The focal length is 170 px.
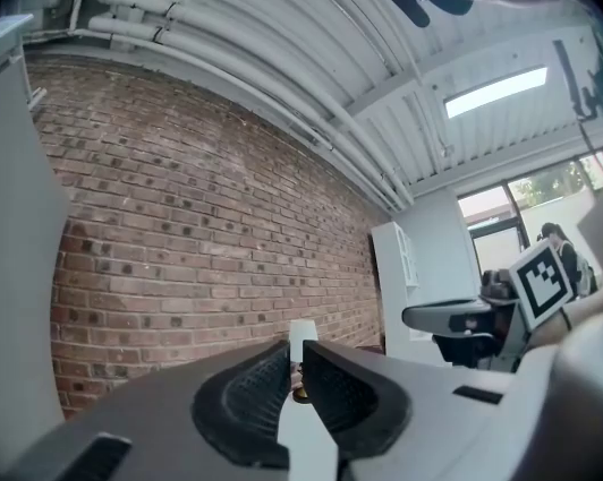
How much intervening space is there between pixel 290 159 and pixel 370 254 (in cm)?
120.2

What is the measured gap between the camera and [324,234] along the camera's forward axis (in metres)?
1.246

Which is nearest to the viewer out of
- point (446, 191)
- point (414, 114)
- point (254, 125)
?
point (254, 125)

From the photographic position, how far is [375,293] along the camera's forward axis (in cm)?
158.9

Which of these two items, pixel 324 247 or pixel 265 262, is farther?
pixel 324 247

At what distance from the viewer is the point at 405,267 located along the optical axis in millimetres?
1501

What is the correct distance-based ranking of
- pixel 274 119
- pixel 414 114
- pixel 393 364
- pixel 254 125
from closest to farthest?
1. pixel 393 364
2. pixel 254 125
3. pixel 274 119
4. pixel 414 114

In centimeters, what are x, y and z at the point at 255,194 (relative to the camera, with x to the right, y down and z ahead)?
(-25.0, -25.9, 90.8)

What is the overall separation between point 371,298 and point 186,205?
159.3cm

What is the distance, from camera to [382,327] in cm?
152.9

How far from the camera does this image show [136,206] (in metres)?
0.480

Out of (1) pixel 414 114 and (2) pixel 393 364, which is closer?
(2) pixel 393 364

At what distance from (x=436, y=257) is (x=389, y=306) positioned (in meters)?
1.387

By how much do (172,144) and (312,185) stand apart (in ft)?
3.203

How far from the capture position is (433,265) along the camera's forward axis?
2.135m

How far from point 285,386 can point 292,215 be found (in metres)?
1.013

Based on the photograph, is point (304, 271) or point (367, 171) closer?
point (304, 271)

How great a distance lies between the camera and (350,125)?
4.049ft

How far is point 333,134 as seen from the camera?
1.322 meters

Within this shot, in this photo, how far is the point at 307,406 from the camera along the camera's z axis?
53.4 centimetres

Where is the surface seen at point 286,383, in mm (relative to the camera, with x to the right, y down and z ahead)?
(-9, 93, 90)

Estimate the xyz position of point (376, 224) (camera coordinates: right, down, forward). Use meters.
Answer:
(0.981, -0.215, 2.138)

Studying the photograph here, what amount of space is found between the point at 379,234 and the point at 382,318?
87.6cm
